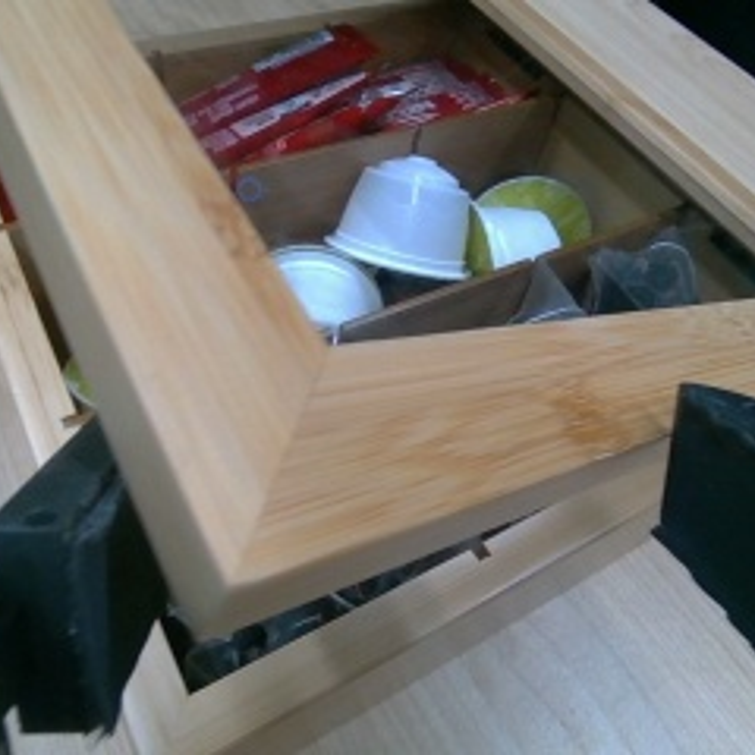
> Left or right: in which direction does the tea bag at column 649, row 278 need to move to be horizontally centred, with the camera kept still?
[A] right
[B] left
[B]
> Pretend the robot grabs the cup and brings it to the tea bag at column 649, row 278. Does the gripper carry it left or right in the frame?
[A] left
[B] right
[B]
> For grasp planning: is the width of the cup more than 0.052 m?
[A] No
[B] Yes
[A]
